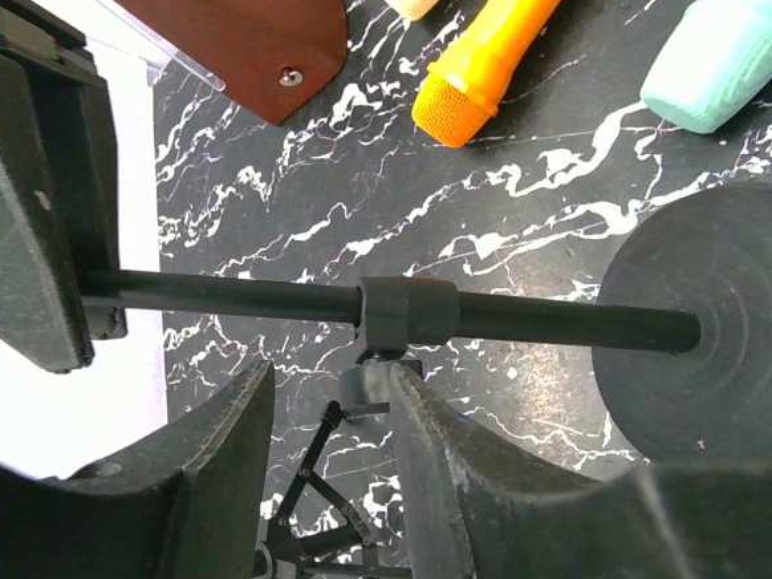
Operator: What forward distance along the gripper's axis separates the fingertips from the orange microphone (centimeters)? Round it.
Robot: 20 centimetres.
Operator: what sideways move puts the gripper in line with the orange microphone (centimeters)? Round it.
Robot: Right: 7 centimetres.
